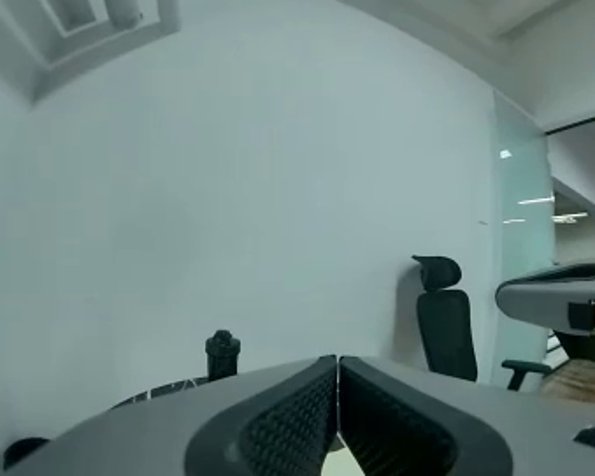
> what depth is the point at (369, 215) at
About 1197 mm.
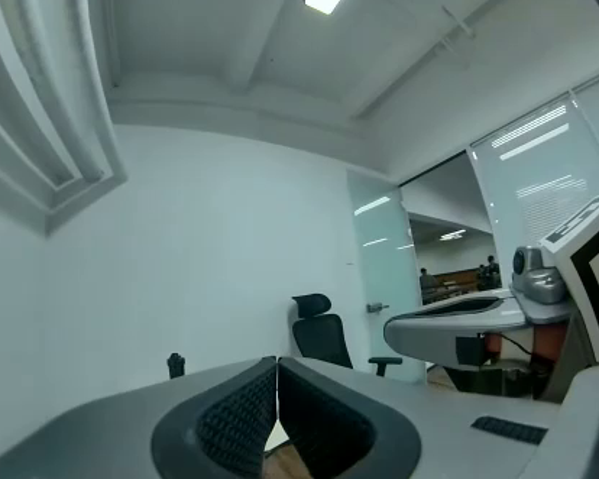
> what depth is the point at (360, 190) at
About 2359 mm.
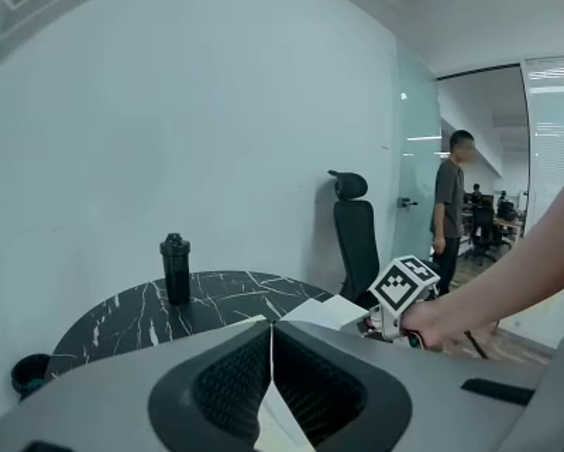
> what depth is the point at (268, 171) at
About 1075 mm.
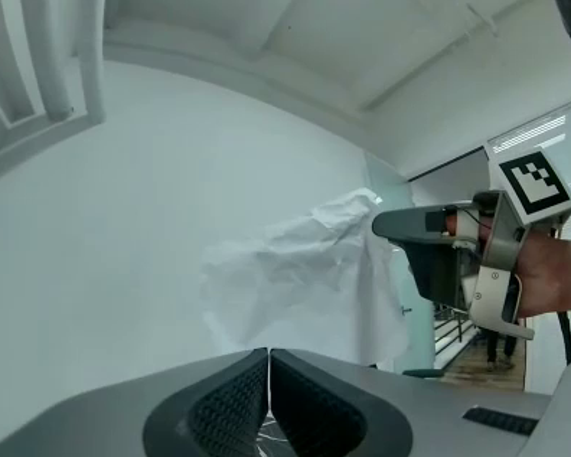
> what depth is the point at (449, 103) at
About 2056 mm.
